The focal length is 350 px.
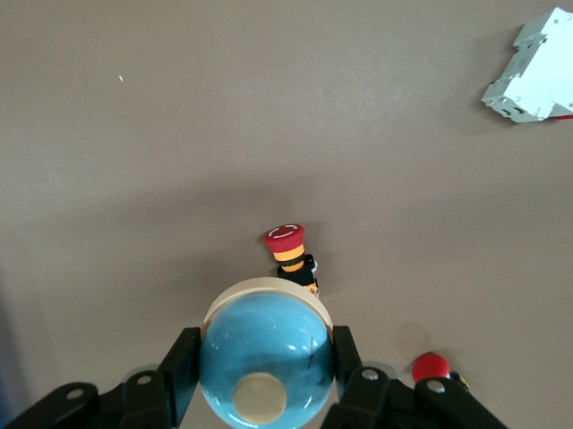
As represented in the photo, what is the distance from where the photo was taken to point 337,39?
304mm

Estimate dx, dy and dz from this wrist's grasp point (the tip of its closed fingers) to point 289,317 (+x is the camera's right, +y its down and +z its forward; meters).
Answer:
(0.011, -0.019, -0.026)

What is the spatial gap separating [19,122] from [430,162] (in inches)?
15.18

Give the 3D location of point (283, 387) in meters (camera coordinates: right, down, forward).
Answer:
(-0.002, 0.062, 0.125)

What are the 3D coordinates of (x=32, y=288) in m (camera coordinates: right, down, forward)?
(-0.263, 0.074, 0.352)

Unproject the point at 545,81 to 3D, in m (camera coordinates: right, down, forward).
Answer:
(0.209, -0.109, 0.278)

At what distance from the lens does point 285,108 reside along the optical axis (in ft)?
1.038

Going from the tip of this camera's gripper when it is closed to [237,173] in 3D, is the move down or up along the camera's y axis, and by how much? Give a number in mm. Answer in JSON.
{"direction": "up", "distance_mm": 100}

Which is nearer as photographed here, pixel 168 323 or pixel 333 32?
pixel 333 32

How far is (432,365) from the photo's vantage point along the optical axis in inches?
13.74

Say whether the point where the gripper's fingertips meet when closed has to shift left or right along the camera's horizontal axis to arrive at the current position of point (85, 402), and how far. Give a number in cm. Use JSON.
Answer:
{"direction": "left", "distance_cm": 4.9}

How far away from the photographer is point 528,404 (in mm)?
379

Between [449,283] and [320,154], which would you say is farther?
[449,283]

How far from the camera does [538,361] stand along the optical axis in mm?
368

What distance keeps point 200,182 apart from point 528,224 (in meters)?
0.323

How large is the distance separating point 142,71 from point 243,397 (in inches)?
11.56

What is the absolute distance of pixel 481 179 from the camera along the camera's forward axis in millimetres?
329

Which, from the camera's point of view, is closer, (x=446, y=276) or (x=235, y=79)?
(x=235, y=79)

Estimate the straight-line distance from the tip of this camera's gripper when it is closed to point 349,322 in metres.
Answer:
0.215

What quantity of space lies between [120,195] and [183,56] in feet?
0.467

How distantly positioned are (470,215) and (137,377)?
32.3 cm

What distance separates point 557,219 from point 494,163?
0.088 m

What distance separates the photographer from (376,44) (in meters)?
0.305

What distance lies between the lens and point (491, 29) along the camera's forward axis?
0.991 feet

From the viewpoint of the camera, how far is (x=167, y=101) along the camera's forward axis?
0.315 metres
